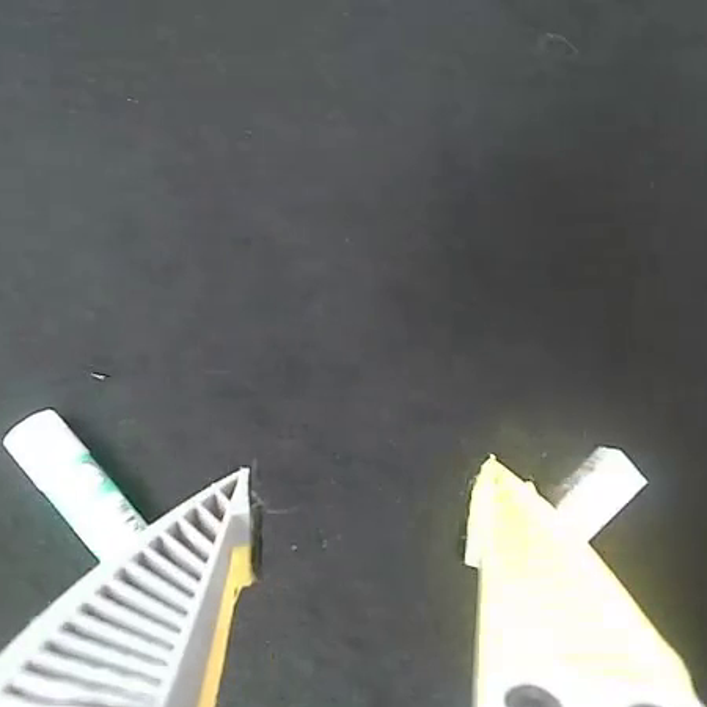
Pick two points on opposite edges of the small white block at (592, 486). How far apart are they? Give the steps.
True span ≈ 2.1 cm
Edges: (575, 469), (618, 513)
Apparent span = √((618 − 575)² + (513 − 469)²) = 62 px
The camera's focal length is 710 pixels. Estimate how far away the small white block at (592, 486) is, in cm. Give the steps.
Depth = focal length × true span / apparent span = 710 × 2.1 / 62 = 24.0 cm
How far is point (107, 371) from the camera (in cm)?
27.3
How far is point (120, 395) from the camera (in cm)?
27.1
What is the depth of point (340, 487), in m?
0.27
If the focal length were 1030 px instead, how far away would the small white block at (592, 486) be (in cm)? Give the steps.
Depth = focal length × true span / apparent span = 1030 × 2.1 / 62 = 34.9 cm
